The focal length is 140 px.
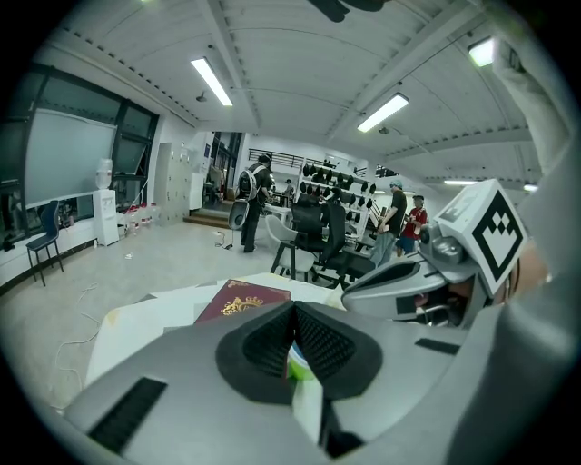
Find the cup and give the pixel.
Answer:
(296, 360)

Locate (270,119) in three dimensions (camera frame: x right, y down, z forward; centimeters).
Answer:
(-47.9, -285.7, 282.1)

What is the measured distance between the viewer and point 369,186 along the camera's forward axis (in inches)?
123.00

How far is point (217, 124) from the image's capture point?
115.97 inches

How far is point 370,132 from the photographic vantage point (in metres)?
2.40

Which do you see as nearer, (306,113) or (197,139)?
(306,113)

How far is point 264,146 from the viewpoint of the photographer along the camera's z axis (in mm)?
4278

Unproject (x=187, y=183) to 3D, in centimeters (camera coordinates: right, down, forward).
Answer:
(-261.4, -129.0, 289.3)

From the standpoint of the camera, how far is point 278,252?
1095 millimetres

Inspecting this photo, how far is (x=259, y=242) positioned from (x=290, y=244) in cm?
179.6

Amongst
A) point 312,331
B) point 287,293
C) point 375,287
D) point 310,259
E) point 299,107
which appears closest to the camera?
point 312,331

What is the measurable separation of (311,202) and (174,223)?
3194 millimetres

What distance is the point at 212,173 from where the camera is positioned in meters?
4.49

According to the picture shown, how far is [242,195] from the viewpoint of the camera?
1.97m

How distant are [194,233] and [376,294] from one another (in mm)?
3100

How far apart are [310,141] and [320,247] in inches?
122.69

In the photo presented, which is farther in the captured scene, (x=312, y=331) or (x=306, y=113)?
(x=306, y=113)

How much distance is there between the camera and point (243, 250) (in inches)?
89.65
